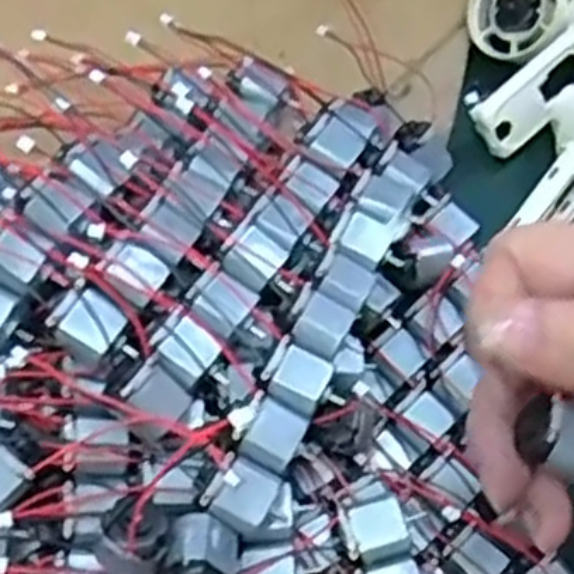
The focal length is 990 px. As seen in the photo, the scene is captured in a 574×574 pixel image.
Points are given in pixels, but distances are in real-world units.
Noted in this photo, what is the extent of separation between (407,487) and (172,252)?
0.110 metres

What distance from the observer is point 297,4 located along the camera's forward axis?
0.429 m

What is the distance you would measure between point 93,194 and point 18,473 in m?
0.092

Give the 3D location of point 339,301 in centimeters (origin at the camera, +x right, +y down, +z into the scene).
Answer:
(1.7, 0.5, 32.2)

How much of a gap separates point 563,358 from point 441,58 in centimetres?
21.0

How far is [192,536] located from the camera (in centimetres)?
28.2

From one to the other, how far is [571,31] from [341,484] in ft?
0.668

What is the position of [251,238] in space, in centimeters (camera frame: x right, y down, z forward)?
(-1.1, -1.5, 32.9)

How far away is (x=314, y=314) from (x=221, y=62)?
121 millimetres

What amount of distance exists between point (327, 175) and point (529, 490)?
140 millimetres

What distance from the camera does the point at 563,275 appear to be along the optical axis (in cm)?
25.5

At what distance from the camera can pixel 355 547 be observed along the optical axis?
0.295 metres

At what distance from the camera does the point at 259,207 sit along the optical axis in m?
0.331

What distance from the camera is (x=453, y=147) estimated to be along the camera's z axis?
1.338ft

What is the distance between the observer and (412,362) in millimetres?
357

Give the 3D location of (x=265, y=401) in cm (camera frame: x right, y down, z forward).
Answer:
(-0.6, 3.5, 29.8)

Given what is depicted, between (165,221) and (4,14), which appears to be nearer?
(165,221)

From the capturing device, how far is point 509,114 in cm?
39.2

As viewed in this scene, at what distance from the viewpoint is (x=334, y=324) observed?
314 millimetres

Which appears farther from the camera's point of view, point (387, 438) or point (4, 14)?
point (4, 14)
